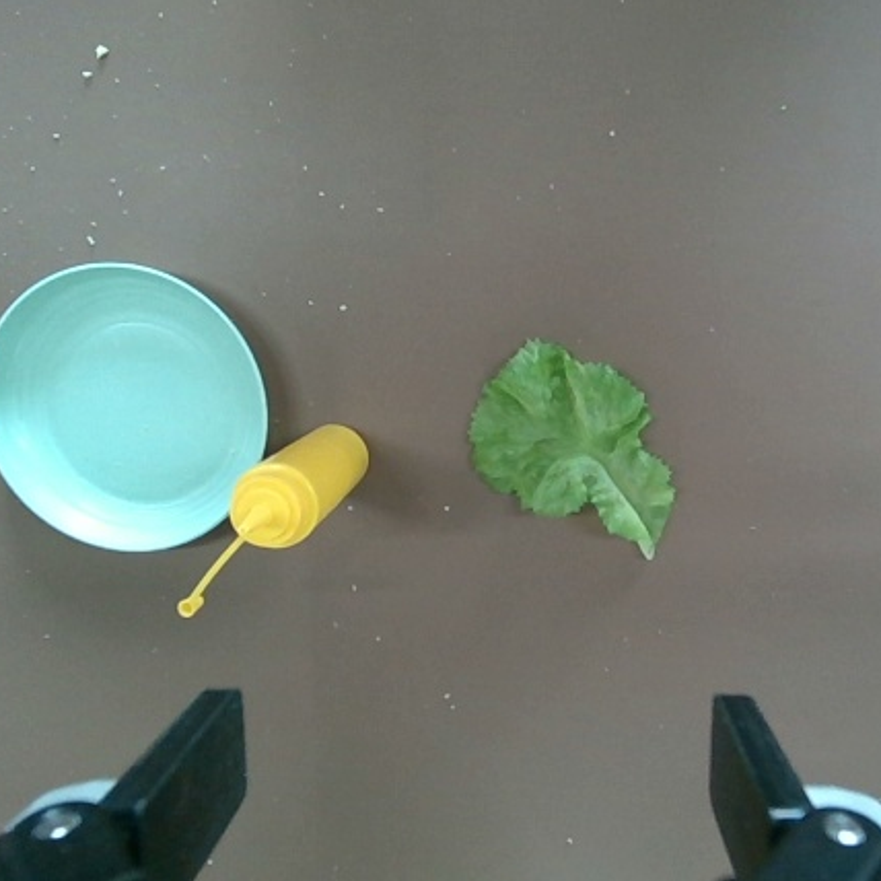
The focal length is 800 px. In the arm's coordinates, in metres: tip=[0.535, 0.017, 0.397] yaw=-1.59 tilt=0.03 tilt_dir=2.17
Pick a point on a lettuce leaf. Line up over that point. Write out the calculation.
Lettuce leaf: pixel (558, 420)
Spot straight below the gripper: (533, 433)
Gap right in the picture ≈ 0.018 m
Gap up in the picture ≈ 0.008 m
Picture right, in the arm's axes = (cos(yaw), sin(yaw)) = (cos(-1.59), sin(-1.59)) = (-0.019, -1.000)
Picture up, in the arm's axes = (-sin(yaw), cos(yaw)) = (1.000, -0.019)
Move = gap right × picture right + gap up × picture up = 0.018 × (-0.019, -1.000) + 0.008 × (1.000, -0.019) = (0.008, -0.018) m
New position = tip + move = (0.535, 0.017) + (0.008, -0.018) = (0.543, -0.001) m
Length of the move = √(0.008² + (-0.018)²) = 0.01970 m
Lined up already (within 0.02 m)? 0.01970 < 0.02, so yes
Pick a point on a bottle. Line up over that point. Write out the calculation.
Bottle: pixel (289, 492)
Spot straight below the gripper: (533, 433)
Gap right in the picture ≈ -0.124 m
Gap up in the picture ≈ -0.009 m
Picture right, in the arm's axes = (cos(yaw), sin(yaw)) = (cos(-1.59), sin(-1.59)) = (-0.019, -1.000)
Picture up, in the arm's axes = (-sin(yaw), cos(yaw)) = (1.000, -0.019)
Move = gap right × picture right + gap up × picture up = -0.124 × (-0.019, -1.000) + (-0.009) × (1.000, -0.019) = (-0.007, 0.124) m
New position = tip + move = (0.535, 0.017) + (-0.007, 0.124) = (0.528, 0.141) m
Length of the move = √((-0.007)² + 0.124²) = 0.124 m
Lined up already (within 0.02 m)? 0.124 ≥ 0.02, so no
